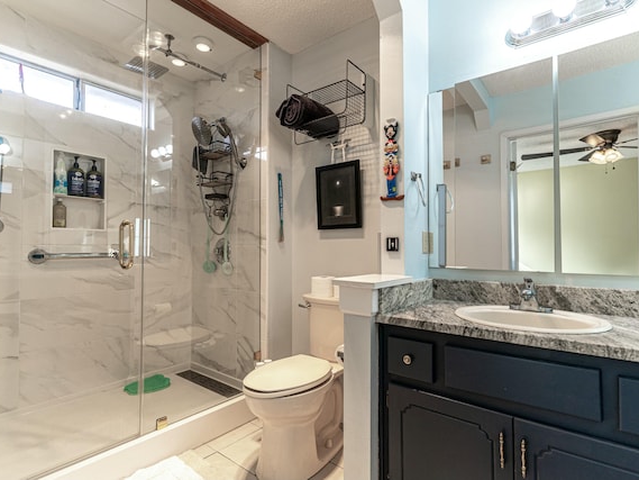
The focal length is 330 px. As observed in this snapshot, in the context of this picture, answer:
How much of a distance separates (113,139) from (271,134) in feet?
3.88

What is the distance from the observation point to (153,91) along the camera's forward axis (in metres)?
2.44

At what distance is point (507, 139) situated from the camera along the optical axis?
1506 mm

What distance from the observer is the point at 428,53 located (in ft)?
5.65

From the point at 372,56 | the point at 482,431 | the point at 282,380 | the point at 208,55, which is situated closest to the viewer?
the point at 482,431

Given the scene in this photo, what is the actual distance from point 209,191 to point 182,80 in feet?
2.83

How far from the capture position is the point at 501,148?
1.53 m

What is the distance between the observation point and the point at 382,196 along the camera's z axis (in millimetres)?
1523

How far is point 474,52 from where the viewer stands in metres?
1.59

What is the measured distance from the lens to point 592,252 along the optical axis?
51.0 inches

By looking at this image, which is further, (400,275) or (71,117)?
(71,117)

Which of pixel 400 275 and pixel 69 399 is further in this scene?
pixel 69 399

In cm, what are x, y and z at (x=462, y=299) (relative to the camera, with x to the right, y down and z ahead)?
(67, 28, 154)

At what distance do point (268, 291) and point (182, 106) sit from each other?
1.59 m

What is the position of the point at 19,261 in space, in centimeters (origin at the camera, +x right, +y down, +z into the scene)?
(-187, 13, 211)

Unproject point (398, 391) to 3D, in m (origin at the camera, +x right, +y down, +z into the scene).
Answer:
(0.29, 0.57, 1.23)

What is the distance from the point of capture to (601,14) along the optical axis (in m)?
1.29

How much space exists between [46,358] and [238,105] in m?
2.19

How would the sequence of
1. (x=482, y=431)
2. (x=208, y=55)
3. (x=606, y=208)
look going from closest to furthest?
(x=482, y=431), (x=606, y=208), (x=208, y=55)

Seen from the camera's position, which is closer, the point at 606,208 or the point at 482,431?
the point at 482,431

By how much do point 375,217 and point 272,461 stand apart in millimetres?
1411

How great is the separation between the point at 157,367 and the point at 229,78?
7.23 feet

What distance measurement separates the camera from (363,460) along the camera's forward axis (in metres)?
1.29
